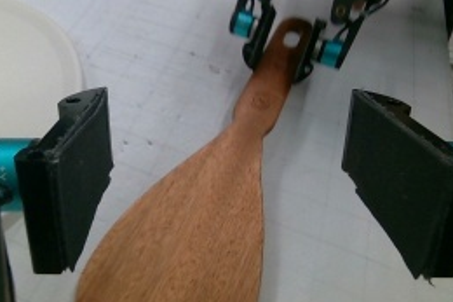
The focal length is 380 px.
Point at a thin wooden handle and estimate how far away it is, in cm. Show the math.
Location: (262, 100)
Edge pixels: (258, 65), (291, 82)
Apparent size = √((291 - 258)² + (82 - 65)²) = 37 px
True size ≈ 2.2 cm
Depth = focal length · true size / apparent size = 380 · 2.2 / 37 = 22.6 cm
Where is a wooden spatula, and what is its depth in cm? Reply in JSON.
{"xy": [176, 255], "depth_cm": 17.2}
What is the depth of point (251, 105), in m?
0.220
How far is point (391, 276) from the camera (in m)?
0.185
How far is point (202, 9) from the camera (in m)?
0.307
